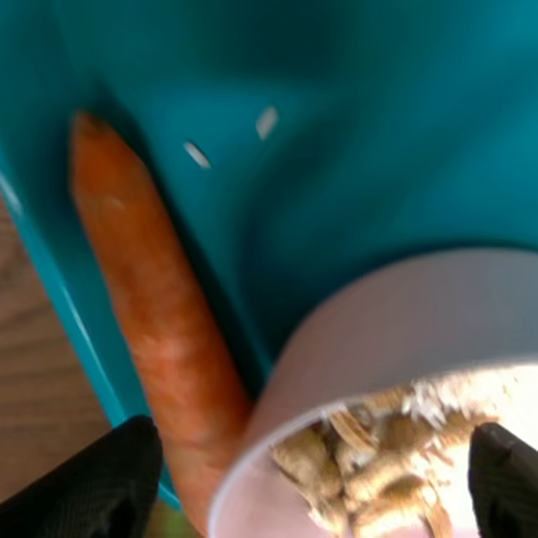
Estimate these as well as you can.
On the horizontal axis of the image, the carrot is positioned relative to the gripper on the left.
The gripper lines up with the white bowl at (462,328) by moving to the right.
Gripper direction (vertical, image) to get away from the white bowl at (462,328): down.
